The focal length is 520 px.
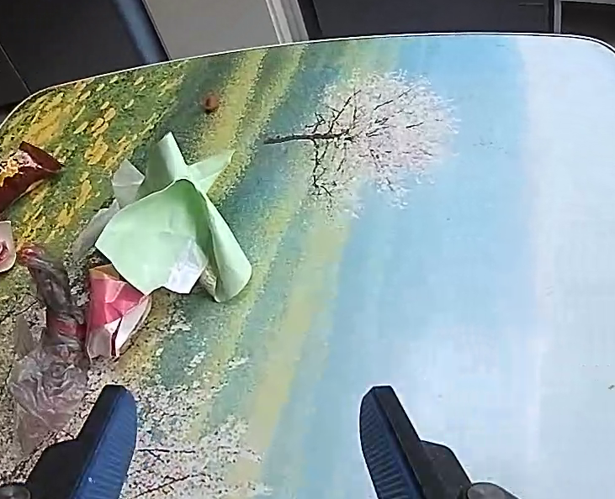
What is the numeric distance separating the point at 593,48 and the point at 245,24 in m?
1.02

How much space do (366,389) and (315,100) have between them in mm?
214

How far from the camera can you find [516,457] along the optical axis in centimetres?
17.6

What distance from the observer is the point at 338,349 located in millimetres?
225

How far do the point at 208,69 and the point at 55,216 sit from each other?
181mm

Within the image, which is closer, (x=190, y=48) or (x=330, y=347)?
(x=330, y=347)

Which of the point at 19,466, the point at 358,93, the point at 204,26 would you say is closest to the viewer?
the point at 19,466

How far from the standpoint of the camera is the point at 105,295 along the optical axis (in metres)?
0.24

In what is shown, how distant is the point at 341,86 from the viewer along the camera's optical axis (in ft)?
1.16

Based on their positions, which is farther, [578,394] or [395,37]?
[395,37]

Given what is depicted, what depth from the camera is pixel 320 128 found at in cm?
32.8

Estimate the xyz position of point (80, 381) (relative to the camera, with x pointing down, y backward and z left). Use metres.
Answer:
(0.067, -0.236, 0.113)

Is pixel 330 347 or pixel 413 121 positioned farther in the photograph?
pixel 413 121

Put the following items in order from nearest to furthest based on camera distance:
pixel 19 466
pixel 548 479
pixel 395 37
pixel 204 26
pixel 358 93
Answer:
pixel 548 479
pixel 19 466
pixel 358 93
pixel 395 37
pixel 204 26

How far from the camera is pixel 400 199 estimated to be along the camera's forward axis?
0.27 m

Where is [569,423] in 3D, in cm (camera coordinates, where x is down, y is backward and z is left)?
(6.7, -17.8, -10.6)

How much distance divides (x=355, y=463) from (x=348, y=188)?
5.96 inches

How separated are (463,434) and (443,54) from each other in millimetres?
274

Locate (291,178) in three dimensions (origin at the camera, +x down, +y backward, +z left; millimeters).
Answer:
(-42, -304, 9)

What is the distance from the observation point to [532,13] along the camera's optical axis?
107.7 centimetres

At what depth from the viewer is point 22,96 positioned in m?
1.53

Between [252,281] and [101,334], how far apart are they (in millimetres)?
80

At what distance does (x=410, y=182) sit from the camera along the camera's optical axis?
0.28m
